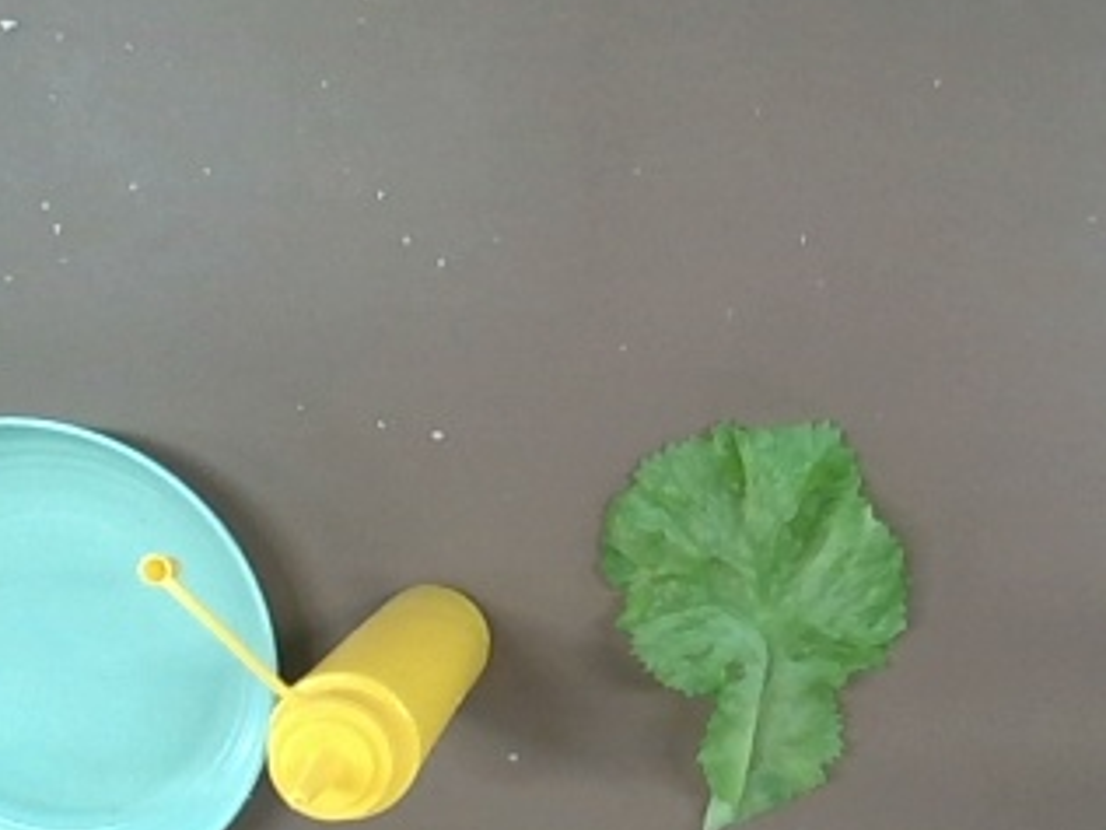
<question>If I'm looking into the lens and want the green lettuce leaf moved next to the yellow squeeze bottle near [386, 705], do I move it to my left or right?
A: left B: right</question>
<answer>B: right</answer>
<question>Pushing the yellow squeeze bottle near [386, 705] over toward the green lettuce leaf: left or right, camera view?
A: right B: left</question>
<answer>A: right</answer>
